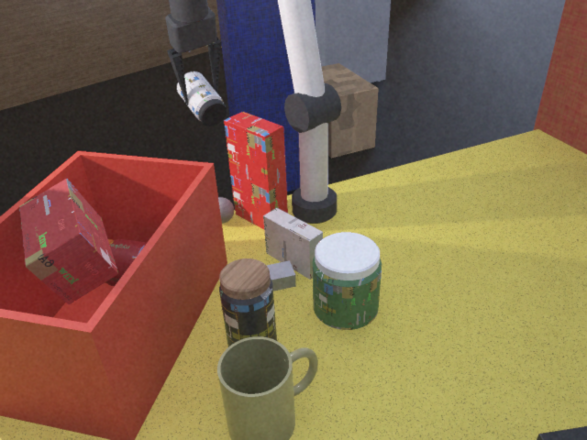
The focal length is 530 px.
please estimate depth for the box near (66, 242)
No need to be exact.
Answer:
21 inches
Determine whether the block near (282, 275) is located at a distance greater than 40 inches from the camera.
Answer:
no
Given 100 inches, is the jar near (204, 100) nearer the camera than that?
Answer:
yes
